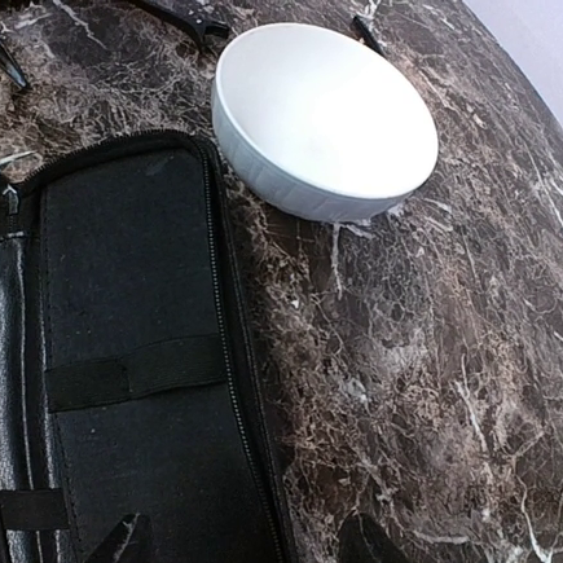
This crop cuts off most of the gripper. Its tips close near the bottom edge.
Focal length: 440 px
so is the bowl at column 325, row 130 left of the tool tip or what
no

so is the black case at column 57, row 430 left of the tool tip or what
yes

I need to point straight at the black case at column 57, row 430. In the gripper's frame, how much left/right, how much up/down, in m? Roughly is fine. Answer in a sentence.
In gripper coordinates, pointing the fingers straight at the black case at column 57, row 430 calls for a shift of 0.08 m left and 0.03 m down.

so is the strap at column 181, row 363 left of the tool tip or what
yes

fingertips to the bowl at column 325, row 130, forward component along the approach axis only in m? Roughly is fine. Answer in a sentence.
The bowl at column 325, row 130 lies ahead of the gripper tips, along the gripper axis, by 0.21 m.

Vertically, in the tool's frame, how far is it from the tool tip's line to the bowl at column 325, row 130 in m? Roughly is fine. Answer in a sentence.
To line the gripper up with the bowl at column 325, row 130 in its own frame, it must move 0.08 m up.

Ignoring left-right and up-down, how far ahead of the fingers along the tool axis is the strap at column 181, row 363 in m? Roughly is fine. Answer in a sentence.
The axial distance from the jaws to the strap at column 181, row 363 is 0.08 m.

